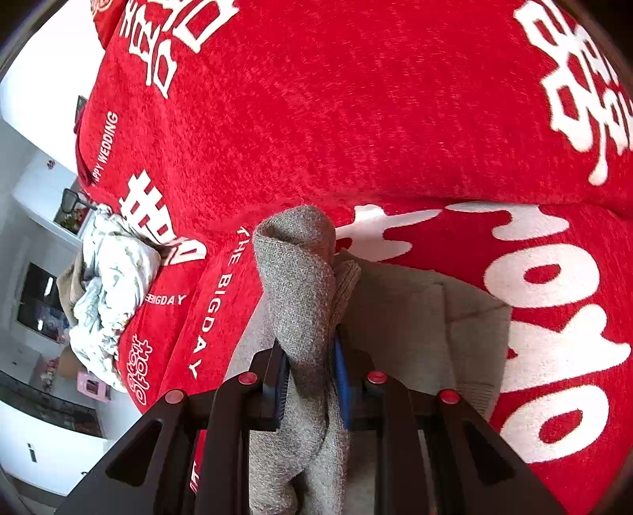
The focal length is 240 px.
Q1. Camera-wise, pixel (148, 353) or pixel (303, 304), which is closer?
A1. pixel (303, 304)

Q2. Between pixel (274, 405) and pixel (303, 304), what's the distance? Answer in cm.
A2. 4 cm

Q3. the camera and pixel (274, 405) more than 3.1 cm apart? Yes or no?
A3. yes

Q4. Which is at less depth: pixel (272, 389) or pixel (230, 331)?
A4. pixel (272, 389)

Q5. what is distance of pixel (223, 358) to the camera
Answer in cm.
A5. 31 cm

